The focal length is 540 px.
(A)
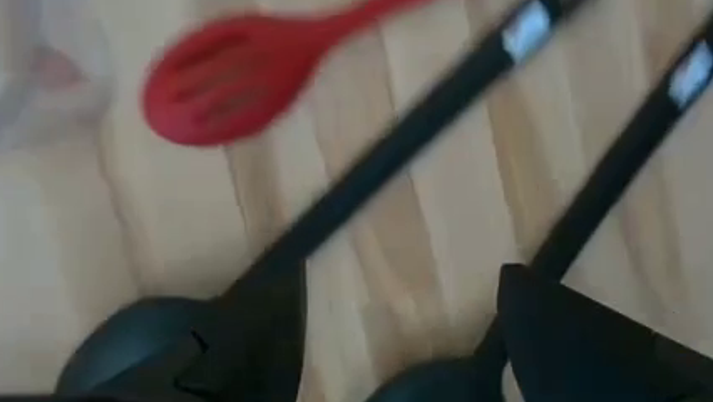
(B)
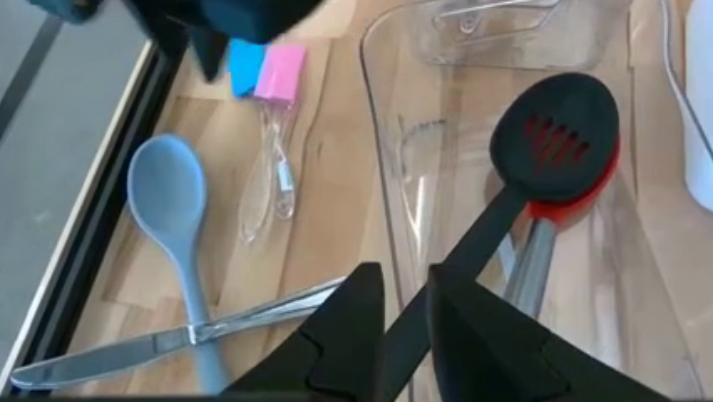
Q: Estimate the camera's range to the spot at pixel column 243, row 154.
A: 40.8 centimeters.
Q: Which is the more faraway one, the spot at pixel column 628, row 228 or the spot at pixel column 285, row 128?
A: The spot at pixel column 285, row 128.
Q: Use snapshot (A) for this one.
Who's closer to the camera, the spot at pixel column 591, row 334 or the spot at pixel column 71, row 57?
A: The spot at pixel column 591, row 334.
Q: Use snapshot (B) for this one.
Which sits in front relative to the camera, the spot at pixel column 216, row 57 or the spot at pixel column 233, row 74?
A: The spot at pixel column 216, row 57.
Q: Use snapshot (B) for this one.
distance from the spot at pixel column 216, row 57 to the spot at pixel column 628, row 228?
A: 28.0 centimeters.
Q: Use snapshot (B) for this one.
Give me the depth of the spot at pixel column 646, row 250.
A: 33.5 centimeters.
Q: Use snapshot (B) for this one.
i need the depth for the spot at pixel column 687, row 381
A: 30.1 centimeters.
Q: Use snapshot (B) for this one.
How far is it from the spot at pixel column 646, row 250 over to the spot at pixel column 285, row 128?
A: 26.2 centimeters.
